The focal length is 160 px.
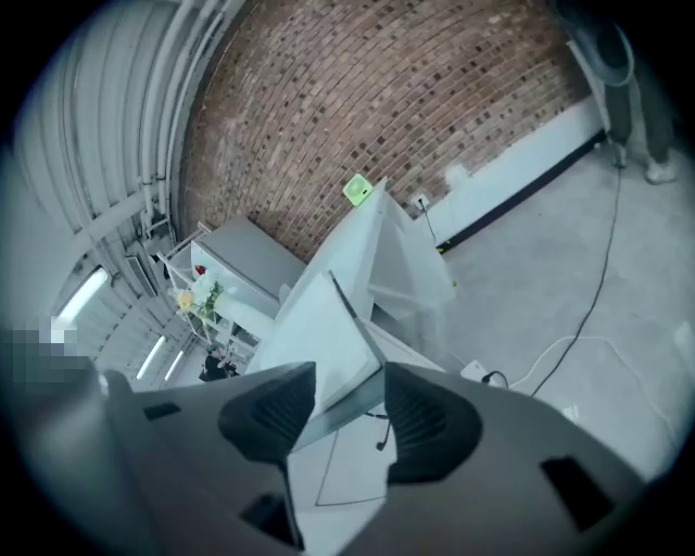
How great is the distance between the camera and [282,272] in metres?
1.374

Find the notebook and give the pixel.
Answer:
(316,323)

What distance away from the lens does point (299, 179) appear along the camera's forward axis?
112.5cm

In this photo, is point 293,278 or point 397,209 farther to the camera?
point 293,278

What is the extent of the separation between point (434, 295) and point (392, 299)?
26.9 cm

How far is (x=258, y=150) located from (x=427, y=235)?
1.476m

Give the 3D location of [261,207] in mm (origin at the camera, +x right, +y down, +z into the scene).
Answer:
(-800, -660, 1343)

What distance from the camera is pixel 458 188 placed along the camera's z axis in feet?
3.035

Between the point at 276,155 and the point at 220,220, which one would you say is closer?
the point at 276,155

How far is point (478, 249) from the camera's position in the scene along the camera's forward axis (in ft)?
3.135

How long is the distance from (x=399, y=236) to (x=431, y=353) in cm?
66.8

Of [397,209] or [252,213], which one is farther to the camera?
[252,213]

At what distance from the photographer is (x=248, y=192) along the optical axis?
4.126 feet

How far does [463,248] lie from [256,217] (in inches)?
71.61

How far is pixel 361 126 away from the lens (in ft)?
2.677

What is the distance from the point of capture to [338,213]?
1.259m

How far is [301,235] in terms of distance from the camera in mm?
1462

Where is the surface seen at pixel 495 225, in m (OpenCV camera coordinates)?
(1.060, -0.391, 0.916)
